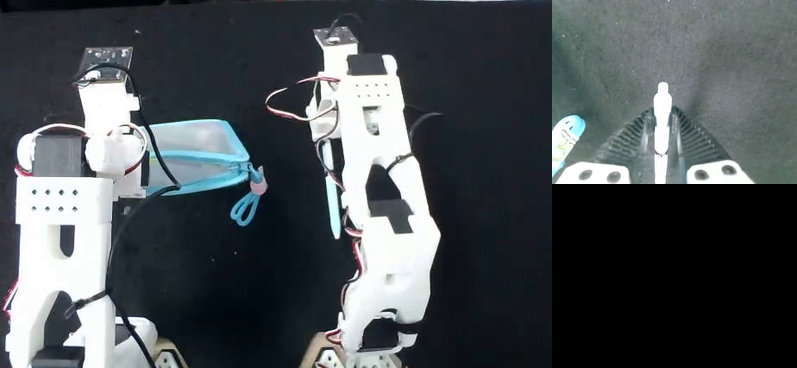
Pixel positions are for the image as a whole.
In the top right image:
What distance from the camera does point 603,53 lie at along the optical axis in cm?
16.0

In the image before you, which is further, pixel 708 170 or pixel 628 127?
pixel 628 127

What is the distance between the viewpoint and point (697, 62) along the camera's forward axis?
15.8cm

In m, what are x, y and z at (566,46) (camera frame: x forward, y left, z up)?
(0.159, 0.098, 0.042)

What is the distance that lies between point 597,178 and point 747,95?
0.144m

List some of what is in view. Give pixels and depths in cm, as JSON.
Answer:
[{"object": "white pen", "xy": [662, 97], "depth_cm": 12.2}]

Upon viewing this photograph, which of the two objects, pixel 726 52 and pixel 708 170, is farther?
pixel 726 52

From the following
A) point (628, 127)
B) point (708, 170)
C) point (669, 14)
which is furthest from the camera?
point (669, 14)

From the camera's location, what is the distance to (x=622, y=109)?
0.589ft

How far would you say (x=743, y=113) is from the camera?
0.174 meters

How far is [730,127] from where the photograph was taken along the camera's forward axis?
180 millimetres

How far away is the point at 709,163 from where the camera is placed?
0.080 meters

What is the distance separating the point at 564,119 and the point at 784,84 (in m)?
0.206

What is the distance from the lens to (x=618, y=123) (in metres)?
0.185

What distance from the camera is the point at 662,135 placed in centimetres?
13.7

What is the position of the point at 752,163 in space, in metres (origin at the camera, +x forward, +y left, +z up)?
(0.195, -0.089, -0.081)

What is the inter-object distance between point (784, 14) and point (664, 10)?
0.325 feet

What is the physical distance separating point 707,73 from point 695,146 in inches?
3.34
